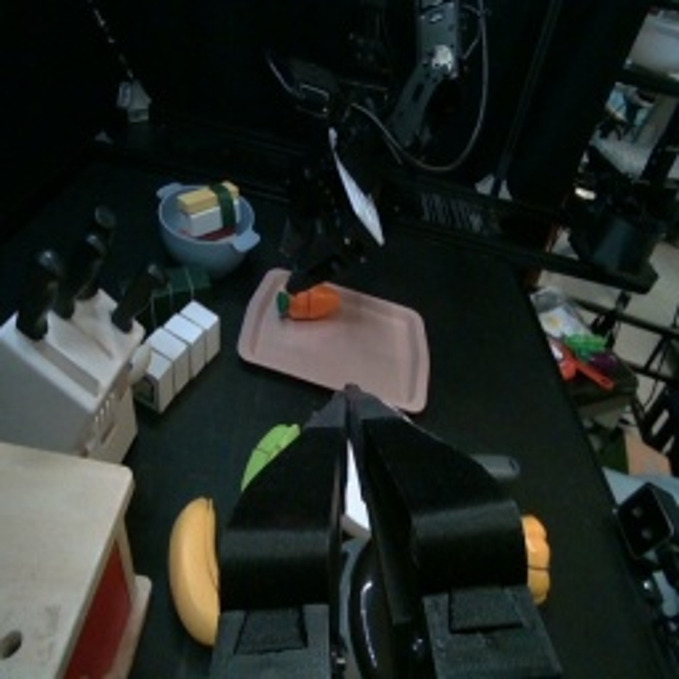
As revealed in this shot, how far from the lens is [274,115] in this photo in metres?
0.818

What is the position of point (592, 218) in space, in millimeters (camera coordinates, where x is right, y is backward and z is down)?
(464, -756, -171)

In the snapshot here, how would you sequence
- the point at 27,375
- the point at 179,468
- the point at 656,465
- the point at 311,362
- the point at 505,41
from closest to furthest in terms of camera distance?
the point at 27,375 < the point at 179,468 < the point at 311,362 < the point at 505,41 < the point at 656,465

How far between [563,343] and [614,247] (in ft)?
0.665

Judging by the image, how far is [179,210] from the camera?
51.9 cm

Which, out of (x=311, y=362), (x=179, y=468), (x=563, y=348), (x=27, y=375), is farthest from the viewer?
(x=563, y=348)

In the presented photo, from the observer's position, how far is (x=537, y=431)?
0.478m

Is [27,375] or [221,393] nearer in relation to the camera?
[27,375]

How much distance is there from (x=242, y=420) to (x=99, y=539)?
0.204m

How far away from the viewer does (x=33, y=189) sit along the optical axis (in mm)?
549

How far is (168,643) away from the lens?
0.940 feet

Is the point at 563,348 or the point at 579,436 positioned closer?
the point at 579,436

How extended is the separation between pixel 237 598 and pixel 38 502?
207 mm

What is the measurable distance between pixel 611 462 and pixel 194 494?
1131 mm

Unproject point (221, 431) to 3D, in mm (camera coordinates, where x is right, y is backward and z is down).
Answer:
(-114, -402, 64)

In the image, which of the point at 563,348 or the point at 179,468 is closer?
the point at 179,468

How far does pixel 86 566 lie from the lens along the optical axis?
20.4cm

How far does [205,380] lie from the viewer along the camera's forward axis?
437 millimetres

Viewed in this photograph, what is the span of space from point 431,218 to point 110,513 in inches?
26.22

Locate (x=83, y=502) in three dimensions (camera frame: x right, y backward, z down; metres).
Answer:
(-0.138, -0.222, 0.065)

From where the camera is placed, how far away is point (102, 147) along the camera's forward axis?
0.672 meters

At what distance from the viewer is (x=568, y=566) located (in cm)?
37.9

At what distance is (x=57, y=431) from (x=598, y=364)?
0.931 meters
